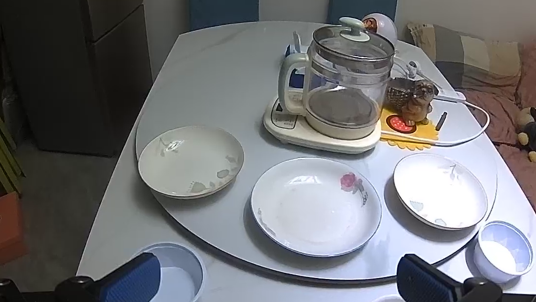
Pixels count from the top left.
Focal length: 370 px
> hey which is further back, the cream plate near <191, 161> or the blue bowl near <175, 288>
the cream plate
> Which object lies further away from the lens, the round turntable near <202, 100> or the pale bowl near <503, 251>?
the round turntable
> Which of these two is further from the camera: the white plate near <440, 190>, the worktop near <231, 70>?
the worktop
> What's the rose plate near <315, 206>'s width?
20.1 cm
